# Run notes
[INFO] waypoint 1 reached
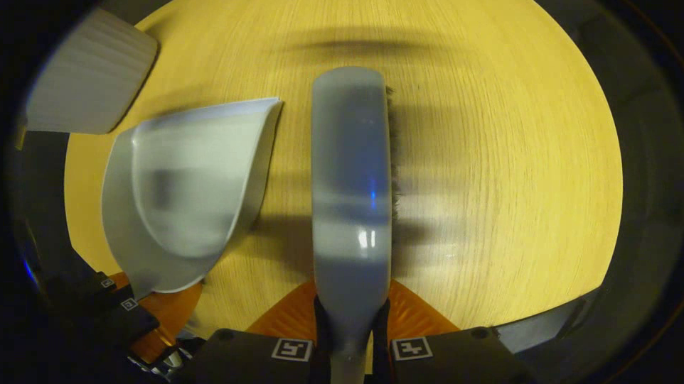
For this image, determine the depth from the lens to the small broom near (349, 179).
Approximately 3.7 inches
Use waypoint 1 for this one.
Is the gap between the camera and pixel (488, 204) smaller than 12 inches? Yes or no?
Yes
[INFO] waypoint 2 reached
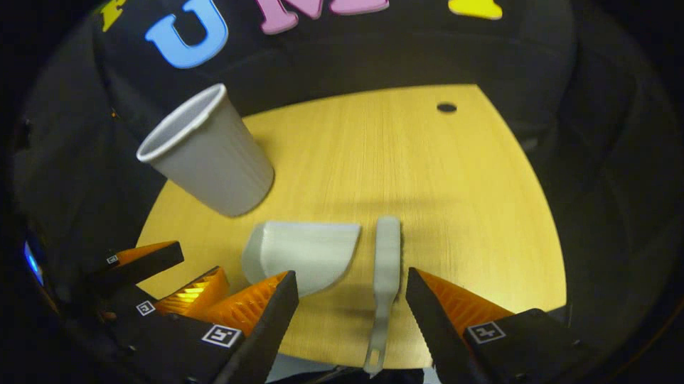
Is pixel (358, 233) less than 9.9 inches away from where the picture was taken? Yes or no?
No
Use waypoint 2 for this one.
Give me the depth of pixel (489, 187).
Approximately 13.4 inches
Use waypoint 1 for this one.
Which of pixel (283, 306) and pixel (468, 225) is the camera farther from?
Pixel (468, 225)
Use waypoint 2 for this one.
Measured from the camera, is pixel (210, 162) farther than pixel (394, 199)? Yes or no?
No
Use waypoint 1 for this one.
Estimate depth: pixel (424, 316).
Approximately 3.3 inches
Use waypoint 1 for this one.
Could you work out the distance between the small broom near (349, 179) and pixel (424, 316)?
Approximately 3.1 inches
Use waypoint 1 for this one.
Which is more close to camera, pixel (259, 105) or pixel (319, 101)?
Pixel (319, 101)
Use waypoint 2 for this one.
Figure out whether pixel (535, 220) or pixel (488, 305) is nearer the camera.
Pixel (488, 305)
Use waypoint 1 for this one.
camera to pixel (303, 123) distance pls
Approximately 5.5 inches
